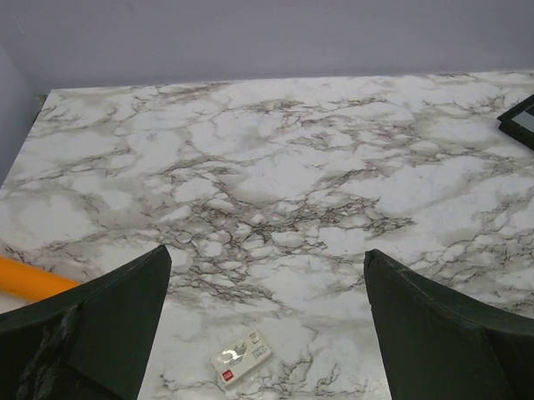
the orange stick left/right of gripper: left
